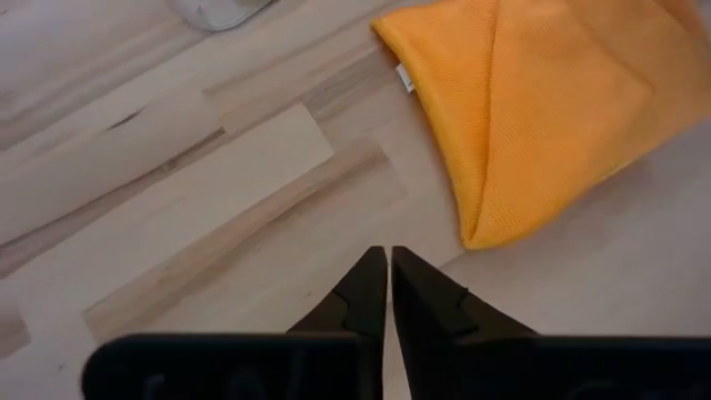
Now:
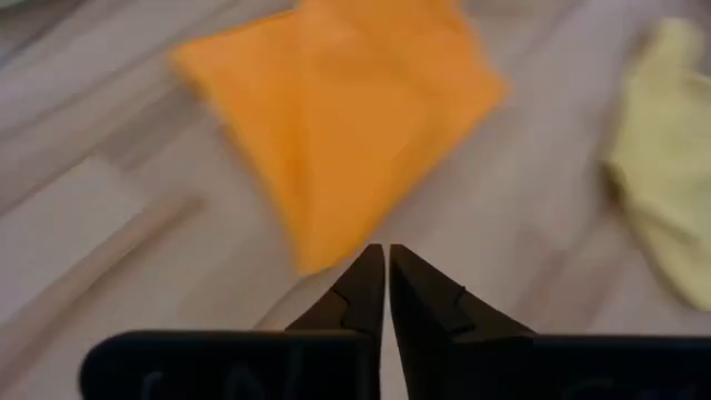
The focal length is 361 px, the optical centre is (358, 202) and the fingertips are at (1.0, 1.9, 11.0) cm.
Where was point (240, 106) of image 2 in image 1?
[433, 72]
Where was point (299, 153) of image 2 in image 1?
[484, 125]
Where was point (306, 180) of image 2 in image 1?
[486, 153]
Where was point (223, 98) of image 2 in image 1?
[414, 64]
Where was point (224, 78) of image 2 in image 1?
[419, 45]
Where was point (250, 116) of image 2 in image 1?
[441, 82]
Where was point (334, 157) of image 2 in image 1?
[521, 134]
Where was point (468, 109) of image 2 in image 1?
[684, 106]
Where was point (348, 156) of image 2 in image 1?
[536, 134]
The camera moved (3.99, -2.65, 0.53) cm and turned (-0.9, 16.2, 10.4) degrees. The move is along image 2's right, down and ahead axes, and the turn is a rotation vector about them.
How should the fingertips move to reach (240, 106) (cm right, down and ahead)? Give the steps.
Same point in image 1: (433, 72)
Lens distortion: small
With the camera's turn undone = (433, 72) rotated by (0.9, -16.2, -10.4) degrees = (305, 65)
Disparity in x = 305 - 240 = 65 px
Pixels from centre = 305 - 358 = -53 px
Depth = (focal length · move right - pixels from centre · move ahead) / disparity = (361 · 3.99 - (-53) · 0.53) / 65 = (1440.39 - (-28.09)) / 65 = 1468.48 / 65 = 22.6 cm
Right of the camera = (x - centre x) · depth / focal length = (240 - 358) · 22.6 / 361 = -7.4 cm
Down from the camera = (y - centre y) · depth / focal length = (106 - 202) · 22.6 / 361 = -6.0 cm
Offset = (right, down, depth) - fingertips = (-7.4, -6.0, 22.6) - (1.0, 1.9, 11.0) = (-8.4, -7.9, 11.6) cm
If I closed now, would that point be between the fingertips? no
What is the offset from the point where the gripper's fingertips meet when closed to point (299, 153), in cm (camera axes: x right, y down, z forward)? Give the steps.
Same point in image 1: (484, 125)
Lens distortion: small
With the camera's turn undone = (484, 125) rotated by (0.9, -16.2, -10.4) degrees = (363, 111)
Disparity in x = 363 - 299 = 64 px
Pixels from centre = 363 - 358 = 5 px
Depth = (focal length · move right - pixels from centre · move ahead) / disparity = (361 · 3.99 - 5 · 0.53) / 64 = (1440.39 - 2.65) / 64 = 1437.74 / 64 = 22.5 cm
Right of the camera = (x - centre x) · depth / focal length = (299 - 358) · 22.5 / 361 = -3.7 cm
Down from the camera = (y - centre y) · depth / focal length = (153 - 202) · 22.5 / 361 = -3.1 cm
Offset = (right, down, depth) - fingertips = (-3.7, -3.1, 22.5) - (1.0, 1.9, 11.0) = (-4.7, -5.0, 11.5) cm
If I closed now, would that point be between the fingertips? no
